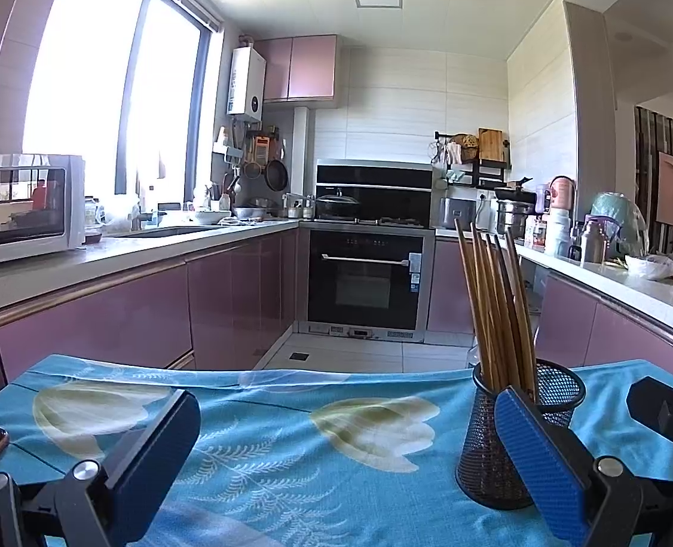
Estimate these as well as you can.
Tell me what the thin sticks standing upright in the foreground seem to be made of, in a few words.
Wood or bamboo
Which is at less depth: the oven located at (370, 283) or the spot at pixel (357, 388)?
The spot at pixel (357, 388).
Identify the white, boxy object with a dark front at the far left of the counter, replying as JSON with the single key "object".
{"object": "microwave oven"}
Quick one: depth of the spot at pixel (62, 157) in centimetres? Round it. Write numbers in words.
Sixty-nine centimetres.
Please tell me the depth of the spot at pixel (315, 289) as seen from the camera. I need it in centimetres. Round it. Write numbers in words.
Two hundred fifty-five centimetres.
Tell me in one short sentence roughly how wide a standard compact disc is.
A standard compact disc is 12 centimetres wide.
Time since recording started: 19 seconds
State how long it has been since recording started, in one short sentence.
It has been 19 seconds since recording started.
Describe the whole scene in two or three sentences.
This is a kitchen with glossy pinkish-purple cabinets, pale countertops and a bright window on the left. Cookware, bottles and appliances line the counters, with a built-in oven at the back. In the foreground, a blue cloth with a leaf pattern covers a surface where a holder of thin sticks stands between dark gripper fingers.
